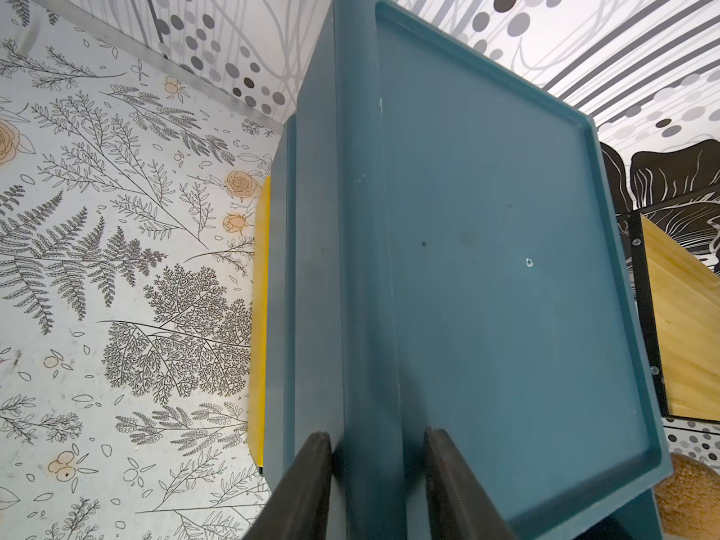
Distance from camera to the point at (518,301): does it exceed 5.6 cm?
Yes

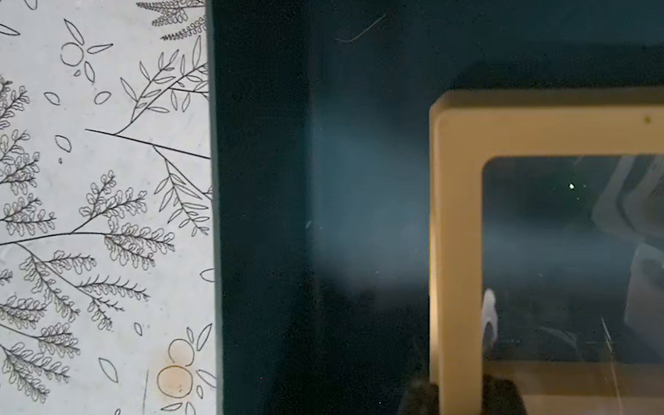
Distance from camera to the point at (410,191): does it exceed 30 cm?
No

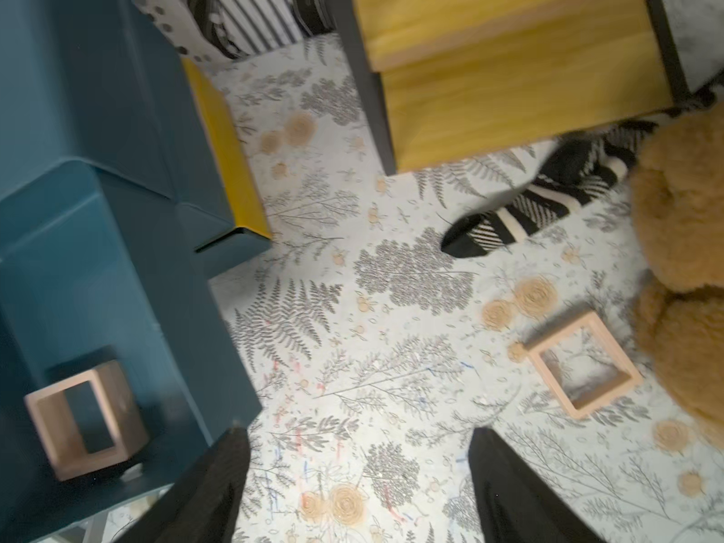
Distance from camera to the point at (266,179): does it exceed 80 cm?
No

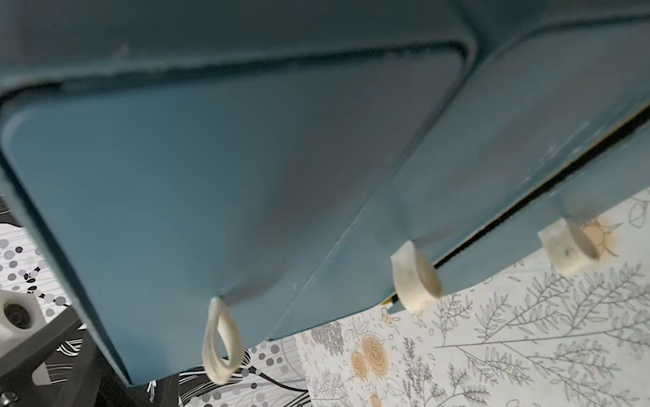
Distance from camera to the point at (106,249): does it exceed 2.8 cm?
Yes

